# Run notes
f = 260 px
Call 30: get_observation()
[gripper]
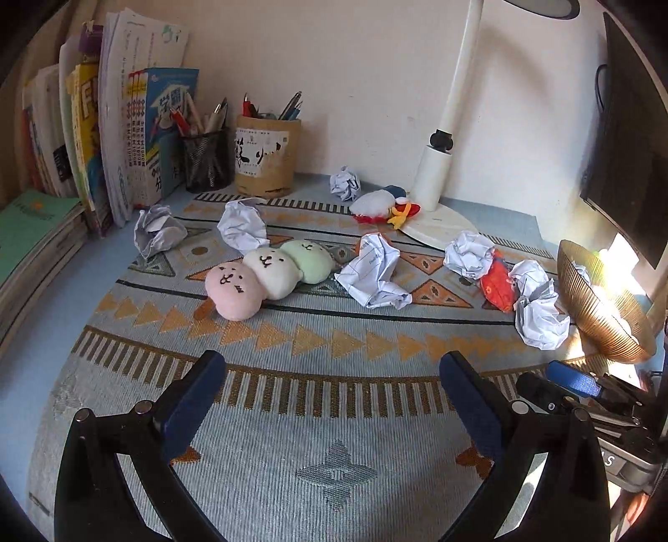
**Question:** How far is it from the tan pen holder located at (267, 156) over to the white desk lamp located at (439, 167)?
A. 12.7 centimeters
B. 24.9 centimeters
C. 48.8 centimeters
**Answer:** B

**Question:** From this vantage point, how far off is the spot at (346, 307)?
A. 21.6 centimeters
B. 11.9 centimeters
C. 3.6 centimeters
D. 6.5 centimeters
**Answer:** A

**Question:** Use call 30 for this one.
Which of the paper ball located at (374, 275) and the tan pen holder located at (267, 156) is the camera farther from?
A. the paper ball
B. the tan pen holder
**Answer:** B

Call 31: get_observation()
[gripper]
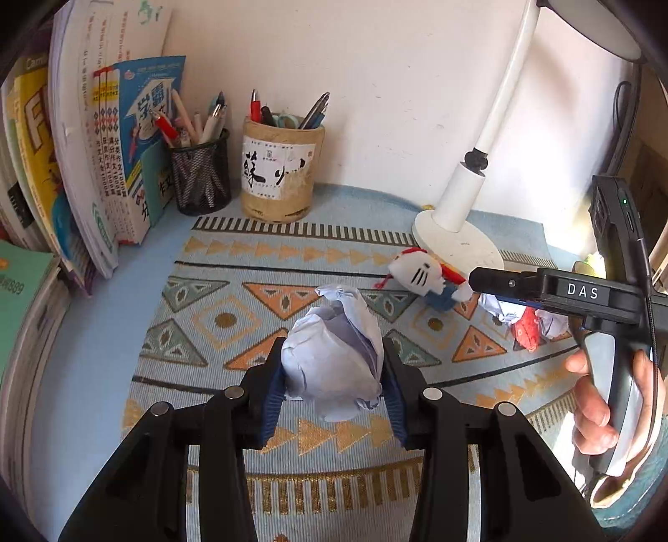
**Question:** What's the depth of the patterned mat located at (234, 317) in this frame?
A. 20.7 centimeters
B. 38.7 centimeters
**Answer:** A

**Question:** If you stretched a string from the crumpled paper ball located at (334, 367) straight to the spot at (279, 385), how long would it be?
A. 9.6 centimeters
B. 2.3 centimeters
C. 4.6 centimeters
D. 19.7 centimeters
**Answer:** B

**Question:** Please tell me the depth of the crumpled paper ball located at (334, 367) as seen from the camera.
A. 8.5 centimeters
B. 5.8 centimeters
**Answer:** A

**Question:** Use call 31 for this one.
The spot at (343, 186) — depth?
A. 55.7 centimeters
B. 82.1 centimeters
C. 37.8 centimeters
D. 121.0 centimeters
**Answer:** C

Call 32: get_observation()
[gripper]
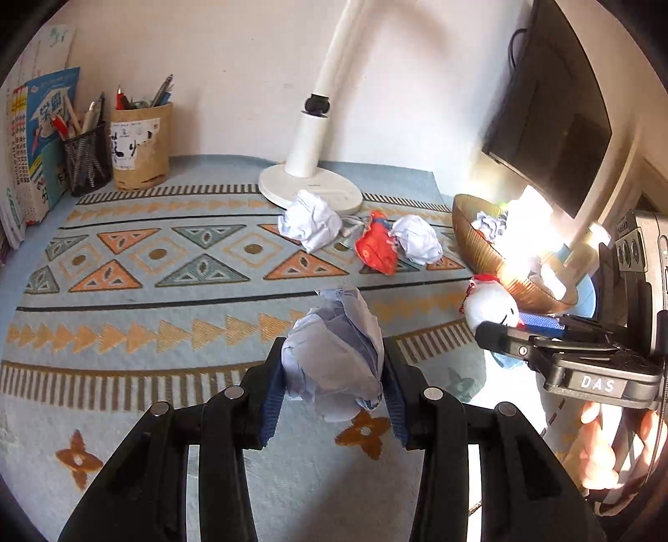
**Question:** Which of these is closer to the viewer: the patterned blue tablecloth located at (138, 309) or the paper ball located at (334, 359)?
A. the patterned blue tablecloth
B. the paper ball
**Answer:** B

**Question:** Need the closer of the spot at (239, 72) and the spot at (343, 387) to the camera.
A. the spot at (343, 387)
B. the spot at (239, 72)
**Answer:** A

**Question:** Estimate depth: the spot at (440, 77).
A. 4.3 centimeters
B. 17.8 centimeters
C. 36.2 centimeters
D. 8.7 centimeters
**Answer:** C

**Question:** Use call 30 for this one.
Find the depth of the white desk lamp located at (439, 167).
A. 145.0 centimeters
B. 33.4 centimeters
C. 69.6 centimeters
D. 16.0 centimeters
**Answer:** B

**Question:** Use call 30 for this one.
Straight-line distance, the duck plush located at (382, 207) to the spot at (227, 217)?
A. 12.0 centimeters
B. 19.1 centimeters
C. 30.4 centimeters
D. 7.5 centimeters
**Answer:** B

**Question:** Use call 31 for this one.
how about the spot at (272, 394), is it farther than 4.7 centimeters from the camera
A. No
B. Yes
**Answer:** B

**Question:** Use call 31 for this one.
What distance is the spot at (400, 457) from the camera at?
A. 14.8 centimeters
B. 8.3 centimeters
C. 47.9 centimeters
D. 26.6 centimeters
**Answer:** A

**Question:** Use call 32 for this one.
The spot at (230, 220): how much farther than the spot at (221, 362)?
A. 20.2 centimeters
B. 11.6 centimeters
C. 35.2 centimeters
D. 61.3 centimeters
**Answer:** B

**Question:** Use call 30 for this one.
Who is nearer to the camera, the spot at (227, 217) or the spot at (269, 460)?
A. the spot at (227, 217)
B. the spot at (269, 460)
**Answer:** B

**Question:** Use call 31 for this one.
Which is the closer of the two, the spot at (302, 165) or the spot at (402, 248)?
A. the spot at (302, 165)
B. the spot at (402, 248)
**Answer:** A

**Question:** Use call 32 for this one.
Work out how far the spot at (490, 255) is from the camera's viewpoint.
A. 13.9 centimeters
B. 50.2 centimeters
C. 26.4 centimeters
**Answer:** C

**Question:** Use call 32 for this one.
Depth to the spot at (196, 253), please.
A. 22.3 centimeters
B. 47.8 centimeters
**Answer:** A

